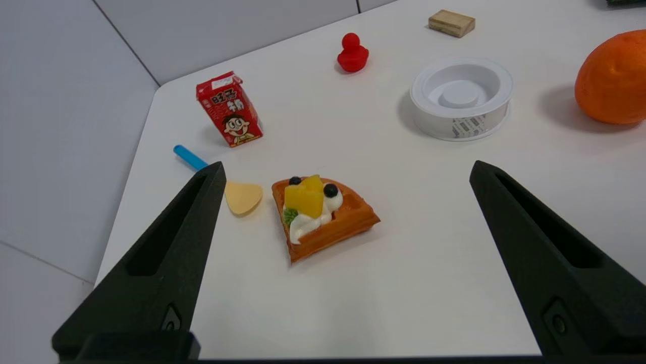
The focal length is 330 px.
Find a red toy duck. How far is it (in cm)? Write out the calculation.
Position in the image: (353, 57)
Endpoints: (343, 50), (367, 57)
Size in the image = √((367 - 343)² + (57 - 50)²) = 25 px
Physical size ≈ 3.7 cm
Distance = focal length × physical size / size in the image = 330 × 3.7 / 25 = 48.8 cm
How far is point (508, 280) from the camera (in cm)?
24.3
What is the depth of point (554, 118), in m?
0.325
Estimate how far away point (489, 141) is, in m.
0.329
